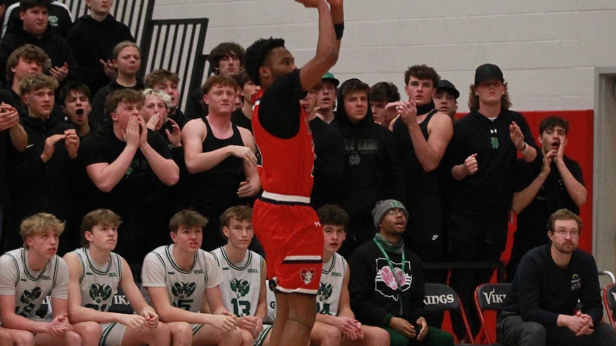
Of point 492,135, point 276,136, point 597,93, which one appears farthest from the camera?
point 597,93

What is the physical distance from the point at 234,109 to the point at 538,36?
5.08 m

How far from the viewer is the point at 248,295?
17818 millimetres

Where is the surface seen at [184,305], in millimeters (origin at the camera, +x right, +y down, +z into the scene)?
(-838, 897, 17498)

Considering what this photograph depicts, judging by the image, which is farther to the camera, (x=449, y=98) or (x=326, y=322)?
(x=449, y=98)

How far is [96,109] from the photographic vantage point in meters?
20.1

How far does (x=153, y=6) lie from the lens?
28276 millimetres

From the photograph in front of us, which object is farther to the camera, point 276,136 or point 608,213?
point 608,213

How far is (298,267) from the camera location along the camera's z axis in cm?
1264

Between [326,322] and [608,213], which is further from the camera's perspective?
[608,213]

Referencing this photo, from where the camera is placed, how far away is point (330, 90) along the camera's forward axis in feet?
63.7

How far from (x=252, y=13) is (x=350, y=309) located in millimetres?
9996

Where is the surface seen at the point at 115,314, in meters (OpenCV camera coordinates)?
(-1.24, 0.92, 16.66)

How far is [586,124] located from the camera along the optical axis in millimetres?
23801

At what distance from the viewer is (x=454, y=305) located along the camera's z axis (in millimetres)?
19021

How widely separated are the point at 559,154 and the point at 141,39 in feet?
29.4

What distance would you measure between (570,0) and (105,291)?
325 inches

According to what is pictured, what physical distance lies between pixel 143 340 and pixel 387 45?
995 cm

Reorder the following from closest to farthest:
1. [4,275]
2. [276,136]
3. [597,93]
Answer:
[276,136], [4,275], [597,93]

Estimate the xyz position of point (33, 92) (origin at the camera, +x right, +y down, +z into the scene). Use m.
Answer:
(-1.91, -0.56, 17.97)

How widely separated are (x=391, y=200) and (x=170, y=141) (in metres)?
1.68

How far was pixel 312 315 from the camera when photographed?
12.9 m

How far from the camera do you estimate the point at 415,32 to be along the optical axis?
25.8 metres
